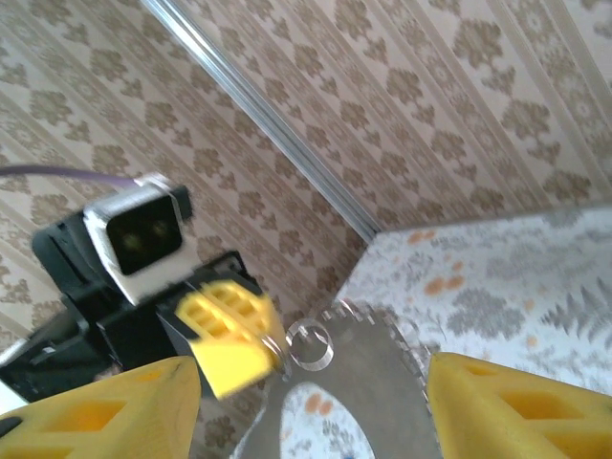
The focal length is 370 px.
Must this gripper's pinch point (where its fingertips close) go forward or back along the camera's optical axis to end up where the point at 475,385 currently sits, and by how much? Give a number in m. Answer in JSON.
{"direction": "back", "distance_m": 0.022}

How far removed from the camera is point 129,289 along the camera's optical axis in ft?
0.715

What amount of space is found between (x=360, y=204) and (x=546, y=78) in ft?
1.795

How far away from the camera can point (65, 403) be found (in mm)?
69

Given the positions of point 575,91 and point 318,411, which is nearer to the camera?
point 575,91

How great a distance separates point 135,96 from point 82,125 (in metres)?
0.121

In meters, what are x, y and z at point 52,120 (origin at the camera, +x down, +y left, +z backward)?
(-0.204, 0.484, -0.696)

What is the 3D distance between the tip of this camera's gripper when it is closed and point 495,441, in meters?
0.043

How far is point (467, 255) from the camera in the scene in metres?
0.672

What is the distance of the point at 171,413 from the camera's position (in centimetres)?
7.7

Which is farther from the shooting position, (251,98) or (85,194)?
(251,98)

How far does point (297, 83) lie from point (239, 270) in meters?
0.603

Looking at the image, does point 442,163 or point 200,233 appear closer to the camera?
point 442,163

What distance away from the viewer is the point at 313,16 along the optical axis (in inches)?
24.62

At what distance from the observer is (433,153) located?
70.1 cm

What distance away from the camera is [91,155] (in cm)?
72.4

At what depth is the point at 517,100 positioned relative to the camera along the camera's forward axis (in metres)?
0.530

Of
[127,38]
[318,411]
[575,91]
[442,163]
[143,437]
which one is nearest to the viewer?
[143,437]

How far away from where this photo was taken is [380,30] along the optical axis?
1.878 ft

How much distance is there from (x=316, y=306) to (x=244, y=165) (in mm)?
388

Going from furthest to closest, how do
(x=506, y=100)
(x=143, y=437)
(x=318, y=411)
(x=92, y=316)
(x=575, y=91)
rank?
(x=318, y=411), (x=506, y=100), (x=575, y=91), (x=92, y=316), (x=143, y=437)

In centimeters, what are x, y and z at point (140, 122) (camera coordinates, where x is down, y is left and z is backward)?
(-22.1, 35.1, -77.3)

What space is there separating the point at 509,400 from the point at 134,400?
2.78 inches

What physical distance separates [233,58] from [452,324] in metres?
0.703

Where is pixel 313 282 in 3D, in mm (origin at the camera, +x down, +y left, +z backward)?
(134, -11, -943)

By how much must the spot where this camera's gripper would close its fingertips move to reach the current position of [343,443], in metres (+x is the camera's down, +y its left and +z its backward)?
(0.291, -0.052, -0.472)

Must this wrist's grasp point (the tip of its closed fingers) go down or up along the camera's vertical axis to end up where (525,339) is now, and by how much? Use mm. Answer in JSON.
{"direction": "down", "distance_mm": 107}
